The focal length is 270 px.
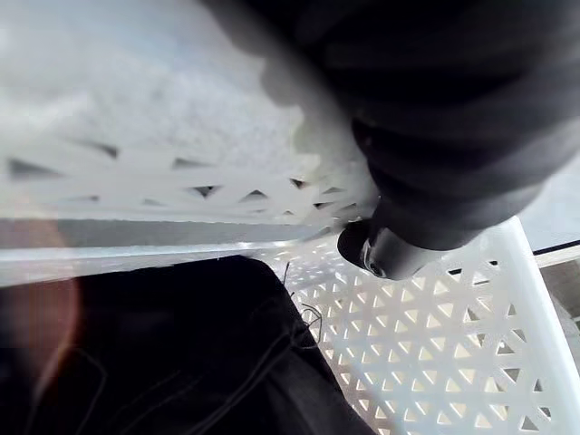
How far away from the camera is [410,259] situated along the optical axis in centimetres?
8.8

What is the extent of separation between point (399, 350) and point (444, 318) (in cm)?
3.4

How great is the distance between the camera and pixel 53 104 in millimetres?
37

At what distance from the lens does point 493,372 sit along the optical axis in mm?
118

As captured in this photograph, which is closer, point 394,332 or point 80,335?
point 80,335

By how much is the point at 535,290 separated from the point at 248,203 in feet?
0.386

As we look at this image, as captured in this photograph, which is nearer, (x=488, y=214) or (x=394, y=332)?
(x=488, y=214)

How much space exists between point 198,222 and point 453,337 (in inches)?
5.06

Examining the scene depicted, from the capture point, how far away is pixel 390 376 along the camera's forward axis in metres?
0.155

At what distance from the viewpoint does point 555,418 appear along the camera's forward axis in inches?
4.01

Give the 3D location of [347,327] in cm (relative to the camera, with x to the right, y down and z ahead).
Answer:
(3.4, 6.8, 18.3)

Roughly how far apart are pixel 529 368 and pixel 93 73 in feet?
0.520

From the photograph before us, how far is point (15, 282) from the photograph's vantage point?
0.078 m

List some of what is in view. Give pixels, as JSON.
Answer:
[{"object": "black garment", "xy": [153, 353]}]

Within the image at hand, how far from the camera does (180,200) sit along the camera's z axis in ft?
0.209

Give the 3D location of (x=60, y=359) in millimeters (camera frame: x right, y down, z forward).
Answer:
(-89, 50, 102)

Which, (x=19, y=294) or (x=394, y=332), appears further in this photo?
(x=394, y=332)

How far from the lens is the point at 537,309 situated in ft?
0.352
